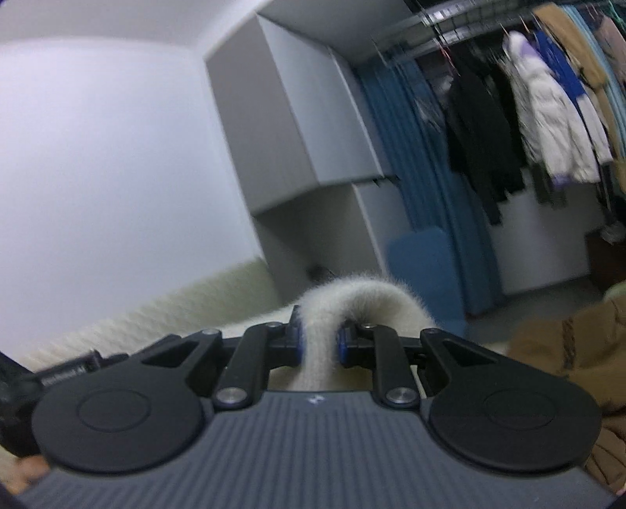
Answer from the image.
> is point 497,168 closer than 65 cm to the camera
no
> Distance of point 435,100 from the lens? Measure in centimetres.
About 194 cm from the camera.
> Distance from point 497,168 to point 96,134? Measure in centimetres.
Best guess: 187 cm.
